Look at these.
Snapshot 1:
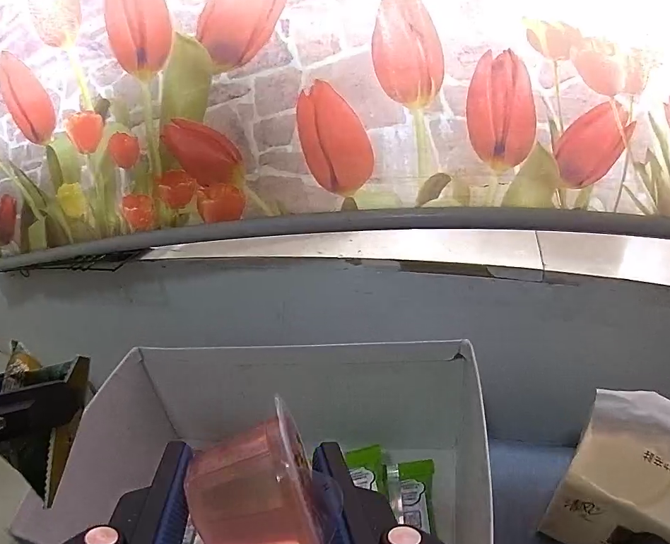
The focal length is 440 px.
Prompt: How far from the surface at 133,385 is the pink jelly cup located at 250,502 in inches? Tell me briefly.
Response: 12.1 in or so.

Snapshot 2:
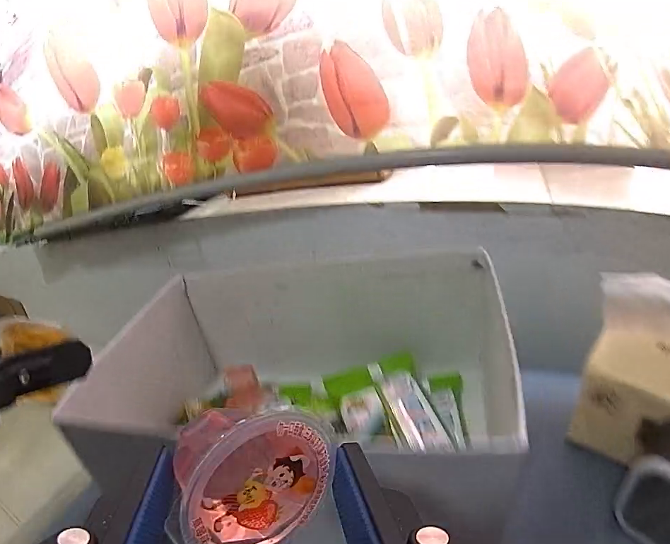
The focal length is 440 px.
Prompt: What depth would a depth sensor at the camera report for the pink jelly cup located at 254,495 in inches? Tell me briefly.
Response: Depth: 4.0 in.

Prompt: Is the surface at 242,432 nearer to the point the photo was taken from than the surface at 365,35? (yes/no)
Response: yes

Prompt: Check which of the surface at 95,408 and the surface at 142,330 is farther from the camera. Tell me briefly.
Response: the surface at 142,330

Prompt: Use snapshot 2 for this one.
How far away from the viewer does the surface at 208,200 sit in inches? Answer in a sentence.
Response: I'd say 25.1 in.

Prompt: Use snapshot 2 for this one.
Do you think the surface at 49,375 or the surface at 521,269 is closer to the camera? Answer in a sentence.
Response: That would be the surface at 49,375.

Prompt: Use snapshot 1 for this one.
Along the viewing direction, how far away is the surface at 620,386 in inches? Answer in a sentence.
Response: That's 14.9 in.

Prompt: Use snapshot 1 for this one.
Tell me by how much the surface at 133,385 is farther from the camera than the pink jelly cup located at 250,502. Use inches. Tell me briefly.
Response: 10.1 in more distance.

